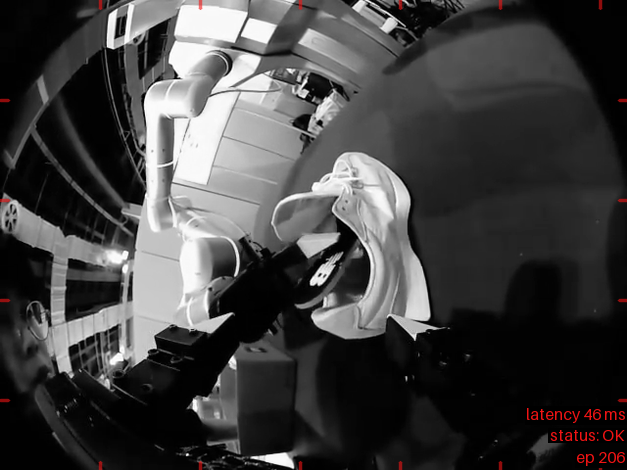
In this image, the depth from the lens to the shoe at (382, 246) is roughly 19 cm.
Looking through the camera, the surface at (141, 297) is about 168 cm away.
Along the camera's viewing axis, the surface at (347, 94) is 202 cm out.
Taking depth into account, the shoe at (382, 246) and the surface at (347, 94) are 257 cm apart.
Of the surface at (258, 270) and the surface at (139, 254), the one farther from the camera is the surface at (139, 254).
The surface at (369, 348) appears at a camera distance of 26 cm.
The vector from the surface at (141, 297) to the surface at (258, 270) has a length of 245 cm.
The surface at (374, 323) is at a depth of 17 cm.
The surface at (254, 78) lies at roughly 218 cm from the camera.
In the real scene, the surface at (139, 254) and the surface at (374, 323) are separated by 247 cm, point to point.
